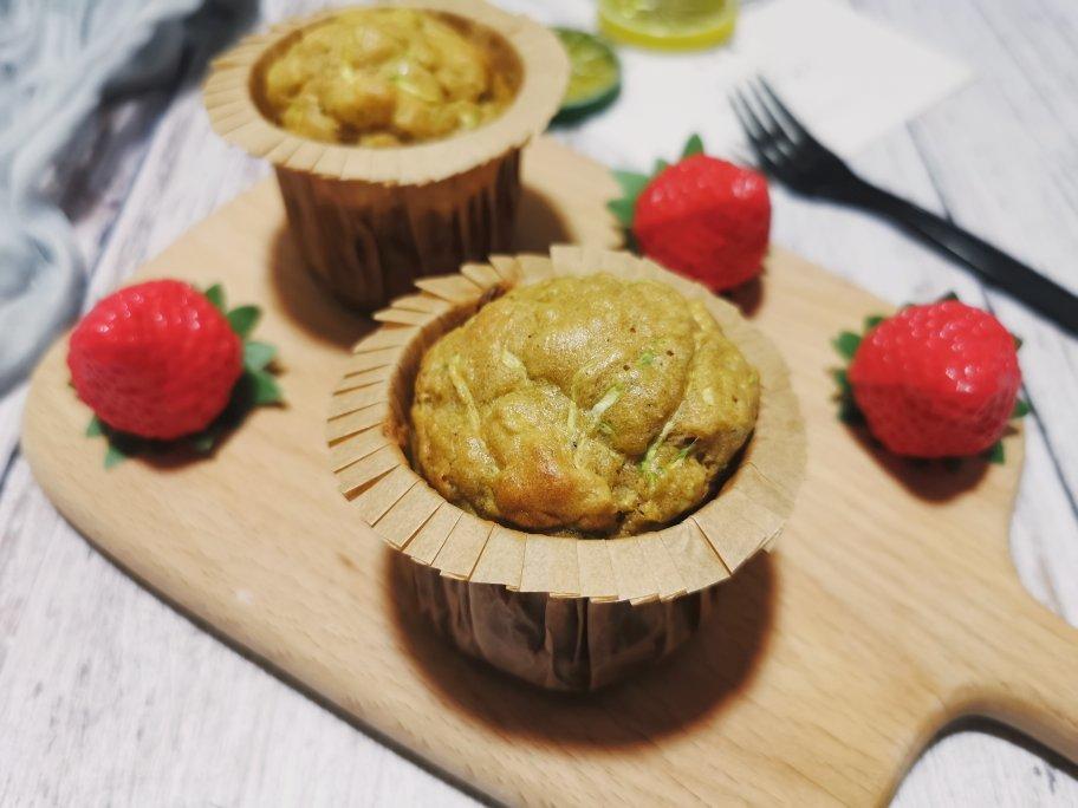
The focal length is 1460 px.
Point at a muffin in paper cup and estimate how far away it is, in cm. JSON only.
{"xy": [546, 573], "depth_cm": 23.8}
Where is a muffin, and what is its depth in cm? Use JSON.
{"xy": [582, 548], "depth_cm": 24.2}
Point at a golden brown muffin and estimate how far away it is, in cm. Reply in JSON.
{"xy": [582, 406], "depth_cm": 25.7}
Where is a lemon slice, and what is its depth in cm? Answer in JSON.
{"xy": [589, 72], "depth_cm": 44.9}
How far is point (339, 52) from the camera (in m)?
0.329
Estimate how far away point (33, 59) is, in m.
0.418
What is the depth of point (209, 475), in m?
0.308
